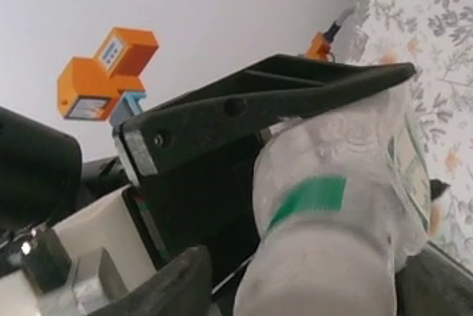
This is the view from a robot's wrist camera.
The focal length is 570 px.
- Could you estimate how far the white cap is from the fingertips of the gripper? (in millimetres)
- Around 15 mm to the white cap.
